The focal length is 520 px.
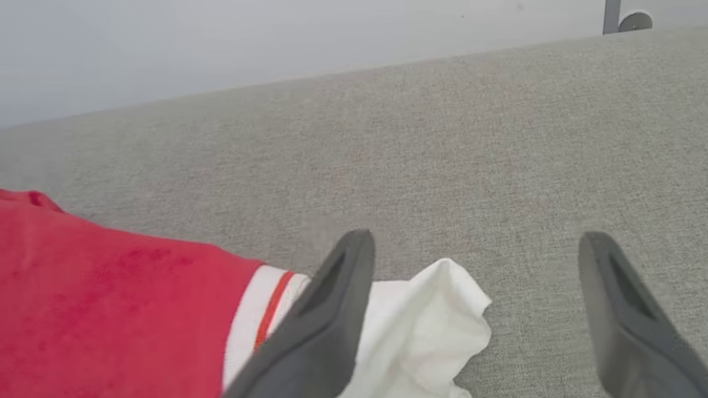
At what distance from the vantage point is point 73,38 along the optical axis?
0.580 meters

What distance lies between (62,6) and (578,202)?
53.0cm

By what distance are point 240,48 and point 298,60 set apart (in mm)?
60

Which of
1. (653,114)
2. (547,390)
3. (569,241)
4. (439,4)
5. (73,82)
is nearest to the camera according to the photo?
(547,390)

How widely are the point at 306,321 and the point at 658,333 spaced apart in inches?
2.14

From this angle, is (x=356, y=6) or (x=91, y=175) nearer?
(x=91, y=175)

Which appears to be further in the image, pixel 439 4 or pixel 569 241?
pixel 439 4

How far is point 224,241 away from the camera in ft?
0.967

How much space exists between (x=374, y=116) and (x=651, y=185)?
0.591 feet

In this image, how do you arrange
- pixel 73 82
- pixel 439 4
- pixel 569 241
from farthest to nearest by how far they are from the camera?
pixel 73 82
pixel 439 4
pixel 569 241

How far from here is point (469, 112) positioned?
0.327m

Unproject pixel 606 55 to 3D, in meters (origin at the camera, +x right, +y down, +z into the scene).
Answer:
(0.183, -0.105, 0.349)

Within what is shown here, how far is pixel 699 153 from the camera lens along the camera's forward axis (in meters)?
0.256

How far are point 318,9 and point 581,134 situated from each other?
34.1 centimetres

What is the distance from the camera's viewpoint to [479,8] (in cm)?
52.5

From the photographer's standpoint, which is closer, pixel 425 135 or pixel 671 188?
pixel 671 188

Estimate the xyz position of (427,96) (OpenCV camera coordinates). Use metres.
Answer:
(0.050, -0.071, 0.356)

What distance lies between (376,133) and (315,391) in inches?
10.24

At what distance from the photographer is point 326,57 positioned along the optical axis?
579 millimetres

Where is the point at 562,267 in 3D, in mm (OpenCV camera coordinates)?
(95, 32, 229)

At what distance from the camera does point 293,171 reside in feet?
1.058

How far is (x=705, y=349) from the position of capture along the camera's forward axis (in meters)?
0.188

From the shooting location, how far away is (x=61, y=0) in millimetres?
552
